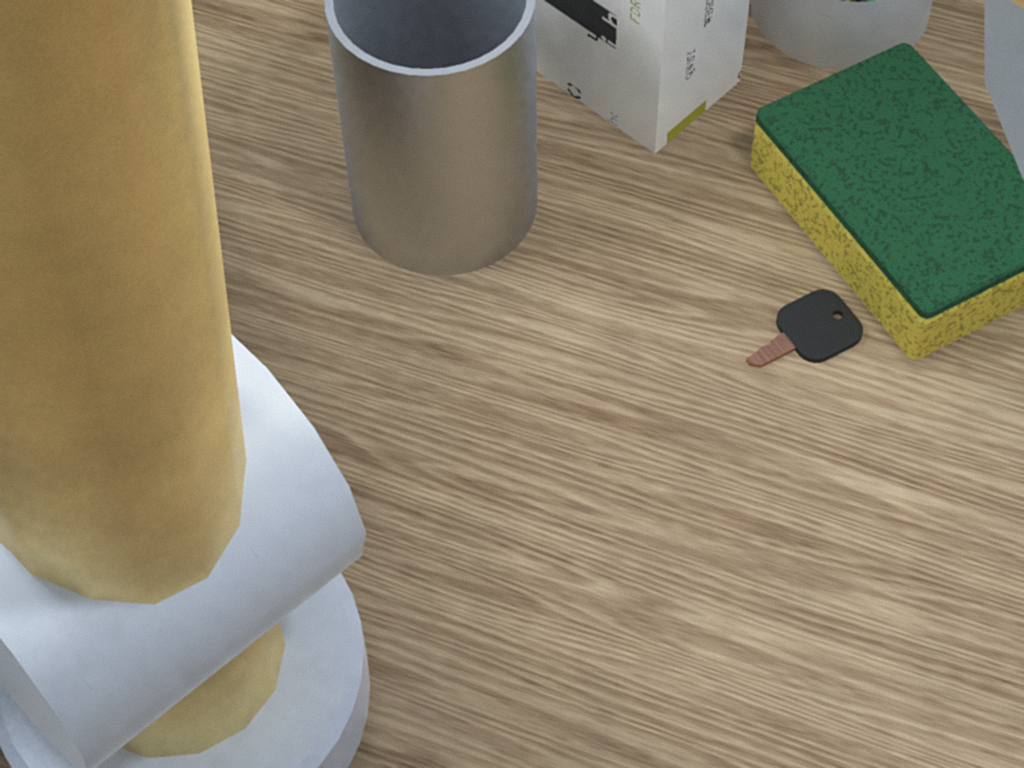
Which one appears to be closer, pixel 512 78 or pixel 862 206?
pixel 512 78

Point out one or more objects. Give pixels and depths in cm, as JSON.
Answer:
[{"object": "sponge", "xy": [900, 195], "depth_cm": 72.6}]

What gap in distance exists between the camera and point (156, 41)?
335mm

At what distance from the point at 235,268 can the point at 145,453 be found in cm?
31.7

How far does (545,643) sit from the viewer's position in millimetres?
664

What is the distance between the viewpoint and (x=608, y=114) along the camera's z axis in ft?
2.58

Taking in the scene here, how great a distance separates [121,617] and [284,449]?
6.3 centimetres

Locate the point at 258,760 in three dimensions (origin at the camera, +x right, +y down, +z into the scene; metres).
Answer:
(-0.079, 0.117, 0.606)

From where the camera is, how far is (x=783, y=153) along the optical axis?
2.441ft

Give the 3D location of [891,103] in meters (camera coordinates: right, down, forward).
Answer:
(0.147, -0.109, 0.751)

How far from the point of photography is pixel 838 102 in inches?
29.61

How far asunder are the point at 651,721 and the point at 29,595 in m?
0.23

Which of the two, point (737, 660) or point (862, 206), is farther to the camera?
point (862, 206)

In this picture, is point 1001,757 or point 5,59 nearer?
point 5,59

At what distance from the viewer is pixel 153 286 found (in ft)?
1.27

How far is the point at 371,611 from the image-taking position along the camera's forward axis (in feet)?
2.21

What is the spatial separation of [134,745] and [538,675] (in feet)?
0.46

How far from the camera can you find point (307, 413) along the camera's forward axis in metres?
0.72
